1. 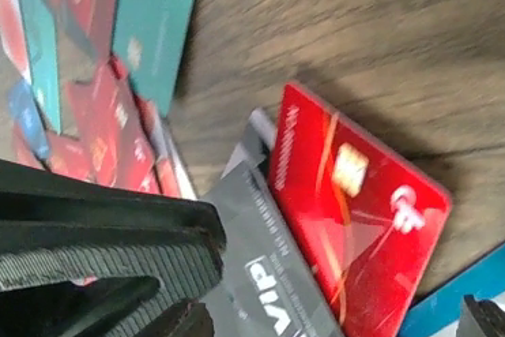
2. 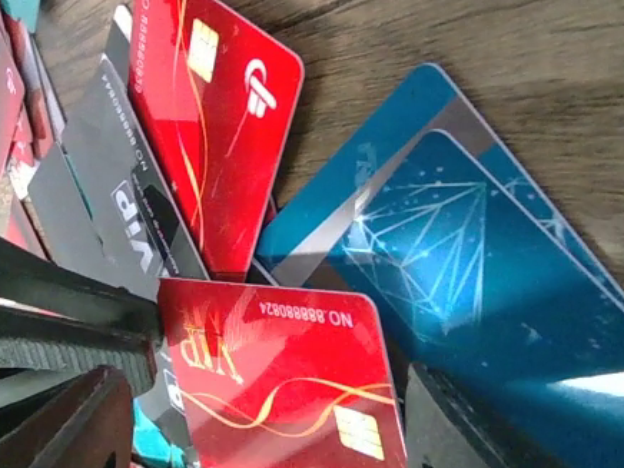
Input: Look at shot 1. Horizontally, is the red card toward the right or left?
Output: Right.
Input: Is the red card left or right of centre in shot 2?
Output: Left.
